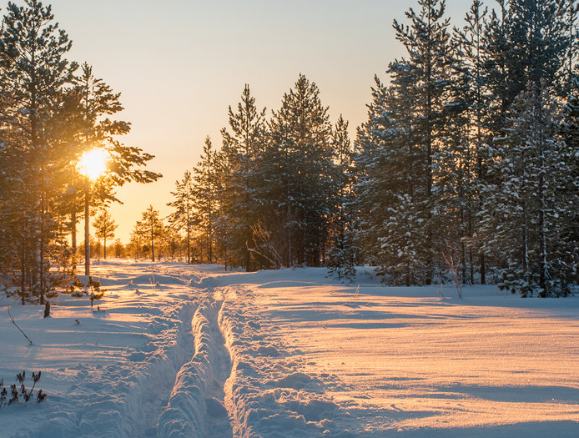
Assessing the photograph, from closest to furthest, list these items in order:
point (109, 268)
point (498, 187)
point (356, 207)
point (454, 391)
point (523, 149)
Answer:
point (454, 391)
point (523, 149)
point (498, 187)
point (356, 207)
point (109, 268)

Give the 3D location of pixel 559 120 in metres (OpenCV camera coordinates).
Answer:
(10.91, -3.90, 20.55)

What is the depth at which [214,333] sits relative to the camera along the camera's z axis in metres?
11.1

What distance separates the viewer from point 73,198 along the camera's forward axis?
2229 cm

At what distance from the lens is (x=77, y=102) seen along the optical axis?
21.3 metres

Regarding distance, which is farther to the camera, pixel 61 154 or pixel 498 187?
pixel 498 187

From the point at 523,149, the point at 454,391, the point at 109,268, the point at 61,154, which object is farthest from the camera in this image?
the point at 109,268

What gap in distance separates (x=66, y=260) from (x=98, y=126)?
51.6 ft

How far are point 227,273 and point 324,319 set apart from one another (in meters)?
28.2

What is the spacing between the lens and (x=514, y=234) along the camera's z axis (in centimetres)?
2231

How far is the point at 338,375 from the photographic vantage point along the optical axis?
21.9ft

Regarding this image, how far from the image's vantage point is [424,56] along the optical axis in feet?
88.9

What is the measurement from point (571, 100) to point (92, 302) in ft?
71.2

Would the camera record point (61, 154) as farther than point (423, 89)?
No

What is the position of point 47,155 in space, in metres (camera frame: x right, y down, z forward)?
(-7.35, -1.90, 14.43)

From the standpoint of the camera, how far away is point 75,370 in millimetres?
6862

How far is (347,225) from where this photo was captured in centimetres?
3258

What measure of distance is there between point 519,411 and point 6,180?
18.5m

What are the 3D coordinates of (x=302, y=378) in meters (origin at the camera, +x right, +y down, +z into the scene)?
(0.18, 2.21, 6.47)

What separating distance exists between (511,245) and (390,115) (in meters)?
10.4

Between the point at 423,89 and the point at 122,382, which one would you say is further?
the point at 423,89

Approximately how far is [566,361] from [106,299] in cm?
1633

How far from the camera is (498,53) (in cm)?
2913
